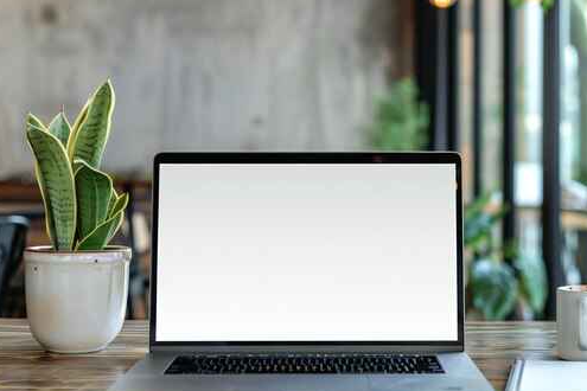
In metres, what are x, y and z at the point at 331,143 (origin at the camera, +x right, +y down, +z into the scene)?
(0.33, -0.45, 7.12)

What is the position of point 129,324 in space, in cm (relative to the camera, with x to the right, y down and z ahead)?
(-28, 22, 142)

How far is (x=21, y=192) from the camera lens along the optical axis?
6.34 metres

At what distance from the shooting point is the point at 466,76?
5444 mm

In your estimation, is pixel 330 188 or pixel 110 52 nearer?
pixel 330 188

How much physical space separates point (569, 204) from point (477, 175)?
1858 mm

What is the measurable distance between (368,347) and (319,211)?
197 mm

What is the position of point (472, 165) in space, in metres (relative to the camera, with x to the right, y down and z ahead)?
(1.17, -0.20, 5.33)

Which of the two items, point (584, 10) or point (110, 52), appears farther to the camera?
point (110, 52)

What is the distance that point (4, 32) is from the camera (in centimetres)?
710

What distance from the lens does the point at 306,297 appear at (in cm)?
111

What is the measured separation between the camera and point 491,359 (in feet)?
3.61

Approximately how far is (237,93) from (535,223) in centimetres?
381

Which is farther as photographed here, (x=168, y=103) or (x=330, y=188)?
(x=168, y=103)

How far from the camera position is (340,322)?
43.4 inches

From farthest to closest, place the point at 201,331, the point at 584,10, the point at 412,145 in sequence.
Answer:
1. the point at 412,145
2. the point at 584,10
3. the point at 201,331

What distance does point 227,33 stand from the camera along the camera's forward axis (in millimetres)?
7115

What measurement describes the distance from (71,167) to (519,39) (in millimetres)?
3268

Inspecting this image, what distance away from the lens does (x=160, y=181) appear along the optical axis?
114 cm

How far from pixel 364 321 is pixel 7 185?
5801 mm

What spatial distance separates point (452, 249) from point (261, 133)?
607 centimetres

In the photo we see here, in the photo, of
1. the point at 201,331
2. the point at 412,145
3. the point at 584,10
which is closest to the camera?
the point at 201,331

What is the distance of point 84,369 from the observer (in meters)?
1.06
